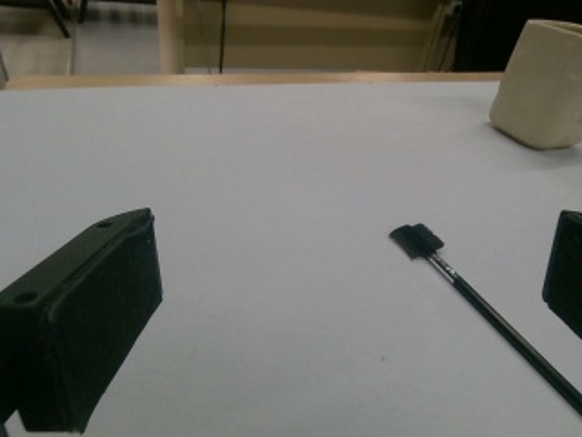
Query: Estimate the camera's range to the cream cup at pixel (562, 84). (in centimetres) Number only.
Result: 34.5
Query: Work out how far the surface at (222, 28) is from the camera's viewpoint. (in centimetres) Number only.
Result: 148.4
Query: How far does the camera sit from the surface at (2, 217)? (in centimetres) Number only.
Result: 22.1
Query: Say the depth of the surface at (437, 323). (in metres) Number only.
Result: 0.196
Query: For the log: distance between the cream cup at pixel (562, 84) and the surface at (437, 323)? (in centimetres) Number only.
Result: 28.8
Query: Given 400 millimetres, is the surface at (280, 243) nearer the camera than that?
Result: yep
